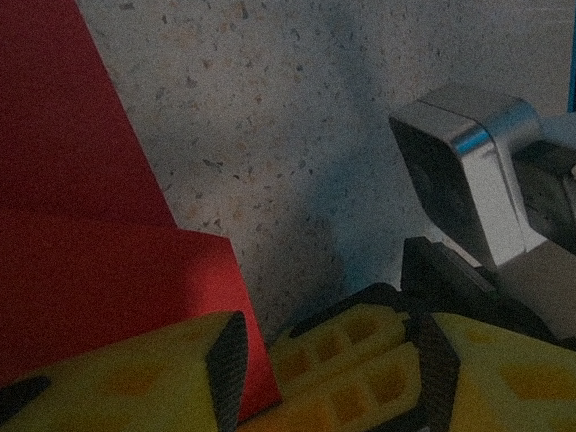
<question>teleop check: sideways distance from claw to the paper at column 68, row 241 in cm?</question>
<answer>Probably 4.6 cm left.</answer>
